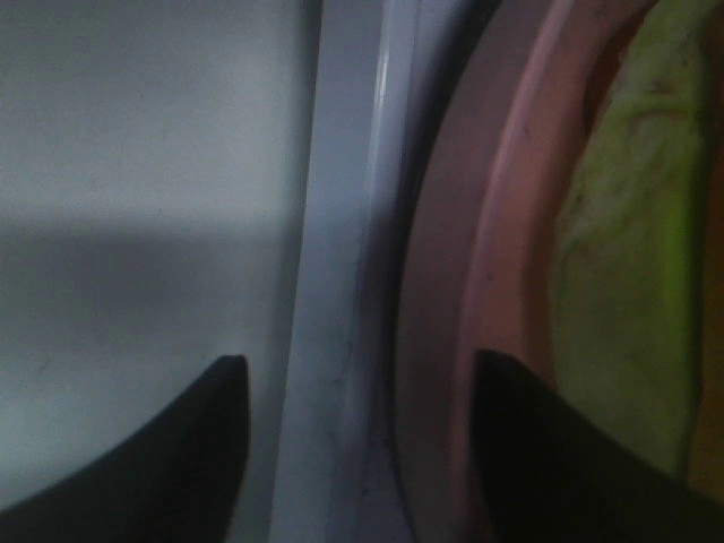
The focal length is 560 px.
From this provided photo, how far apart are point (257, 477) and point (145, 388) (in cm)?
4.6

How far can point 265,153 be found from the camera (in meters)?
0.157

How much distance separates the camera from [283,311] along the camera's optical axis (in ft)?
0.549

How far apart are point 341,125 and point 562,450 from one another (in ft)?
0.263

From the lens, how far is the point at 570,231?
132mm

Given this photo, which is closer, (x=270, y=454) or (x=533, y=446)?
(x=533, y=446)

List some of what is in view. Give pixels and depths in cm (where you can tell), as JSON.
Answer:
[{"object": "round pink plate", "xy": [498, 226]}, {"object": "sandwich", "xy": [634, 226], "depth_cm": 13.1}]

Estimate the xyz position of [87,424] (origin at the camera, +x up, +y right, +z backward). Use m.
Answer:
(-0.044, -0.069, -0.143)

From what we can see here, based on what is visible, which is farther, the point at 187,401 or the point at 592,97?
the point at 592,97

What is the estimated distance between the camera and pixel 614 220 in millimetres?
131

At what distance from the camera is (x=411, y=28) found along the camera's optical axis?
0.387 feet

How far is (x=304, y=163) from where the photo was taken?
164mm

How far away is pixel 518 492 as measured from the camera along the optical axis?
9.6cm

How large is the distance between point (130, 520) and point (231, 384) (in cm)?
4.3

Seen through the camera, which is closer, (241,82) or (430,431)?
(430,431)

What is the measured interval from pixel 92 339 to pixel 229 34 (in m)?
0.085

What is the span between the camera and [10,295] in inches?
5.13

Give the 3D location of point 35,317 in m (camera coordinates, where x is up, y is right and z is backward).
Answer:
(-0.016, -0.076, -0.134)
